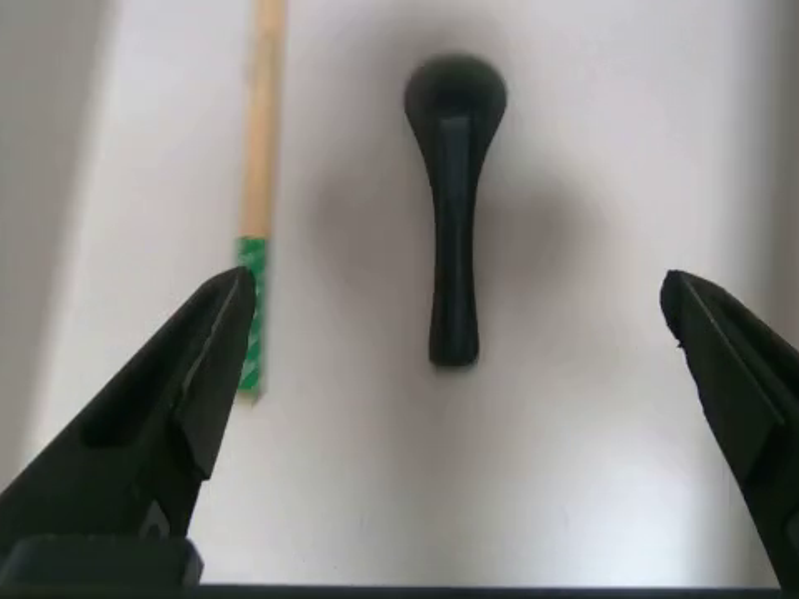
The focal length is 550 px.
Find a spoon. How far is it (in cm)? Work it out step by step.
Location: (453, 217)
Edge pixels: (455, 55), (455, 366)
Size in pixels = 366 − 55 = 311 px
Actual size ≈ 14.1 cm
Depth = focal length × actual size ÷ size in pixels = 550 × 14.1 ÷ 311 = 24.9 cm
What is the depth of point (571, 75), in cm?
25.3
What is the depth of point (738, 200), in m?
0.246
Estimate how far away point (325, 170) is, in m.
0.259
